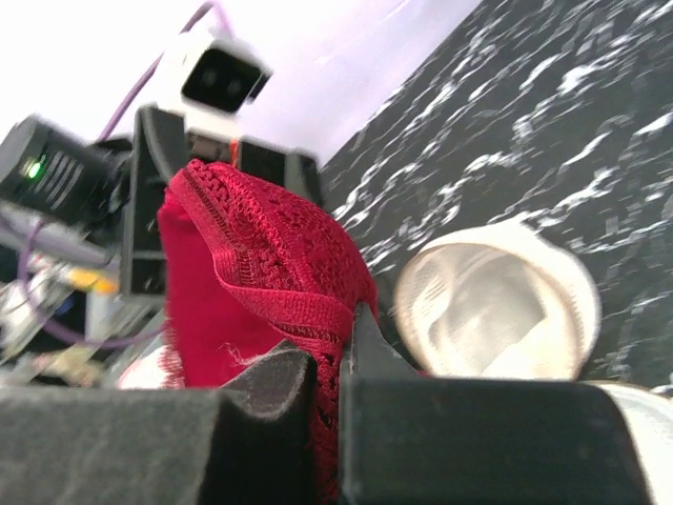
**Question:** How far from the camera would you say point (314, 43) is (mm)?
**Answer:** 675 mm.

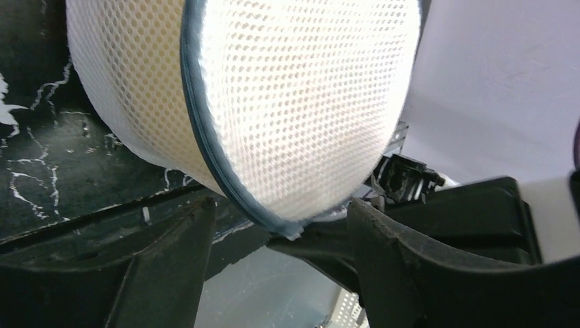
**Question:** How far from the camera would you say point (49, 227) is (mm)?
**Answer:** 192 mm.

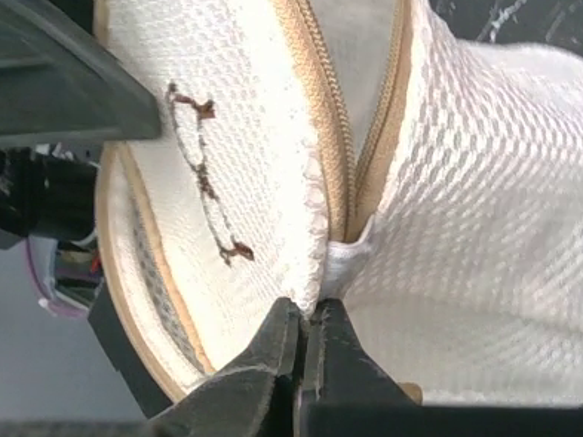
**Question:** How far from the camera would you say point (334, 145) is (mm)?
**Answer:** 126 mm.

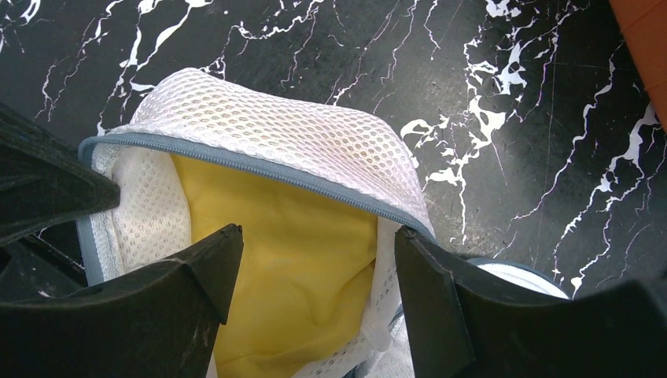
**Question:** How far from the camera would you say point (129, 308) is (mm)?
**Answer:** 66 mm.

